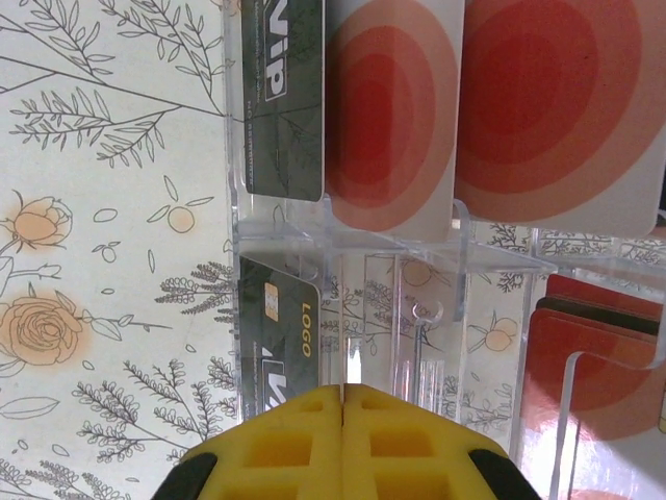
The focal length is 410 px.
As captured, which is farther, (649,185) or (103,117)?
(103,117)

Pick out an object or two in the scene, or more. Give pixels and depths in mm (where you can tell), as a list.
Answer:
- cards (394, 104): 92 mm
- clear tray (281, 233)

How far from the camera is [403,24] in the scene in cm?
8.8

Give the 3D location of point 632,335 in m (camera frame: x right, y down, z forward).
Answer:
(0.056, 0.016, 0.076)

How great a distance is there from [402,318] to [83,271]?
120mm

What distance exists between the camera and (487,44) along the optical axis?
8.3 centimetres

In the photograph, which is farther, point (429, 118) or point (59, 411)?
point (59, 411)

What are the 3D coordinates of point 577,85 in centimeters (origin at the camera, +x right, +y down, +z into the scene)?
(4.3, -2.9, 7.2)

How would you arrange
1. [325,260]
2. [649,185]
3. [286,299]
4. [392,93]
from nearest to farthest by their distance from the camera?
[649,185] < [392,93] < [286,299] < [325,260]

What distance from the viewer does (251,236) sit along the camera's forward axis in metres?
0.149

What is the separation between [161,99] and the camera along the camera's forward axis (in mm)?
137

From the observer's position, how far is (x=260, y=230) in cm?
14.9

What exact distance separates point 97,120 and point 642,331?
0.161m

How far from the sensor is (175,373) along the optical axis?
6.10 inches

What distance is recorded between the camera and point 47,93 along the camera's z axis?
0.433ft

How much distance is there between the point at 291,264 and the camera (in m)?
0.142

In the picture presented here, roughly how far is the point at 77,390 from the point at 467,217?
0.153 meters

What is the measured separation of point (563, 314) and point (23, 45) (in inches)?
6.82
